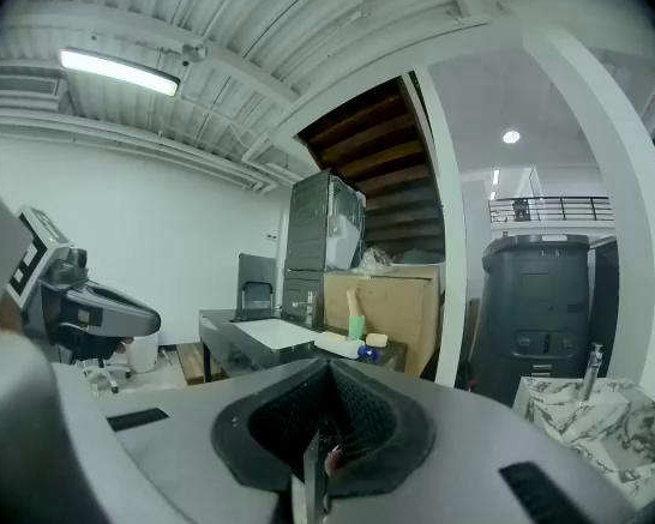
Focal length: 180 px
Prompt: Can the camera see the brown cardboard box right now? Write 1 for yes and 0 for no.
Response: 1

